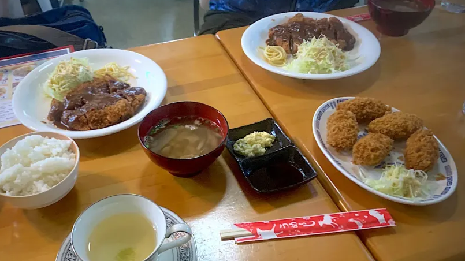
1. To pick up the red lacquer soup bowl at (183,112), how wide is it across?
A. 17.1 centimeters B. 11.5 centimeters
B.
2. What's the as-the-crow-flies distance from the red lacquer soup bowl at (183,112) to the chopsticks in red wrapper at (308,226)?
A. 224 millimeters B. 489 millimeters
A.
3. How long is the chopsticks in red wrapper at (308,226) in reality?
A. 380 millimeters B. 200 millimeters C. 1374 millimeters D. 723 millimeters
B.
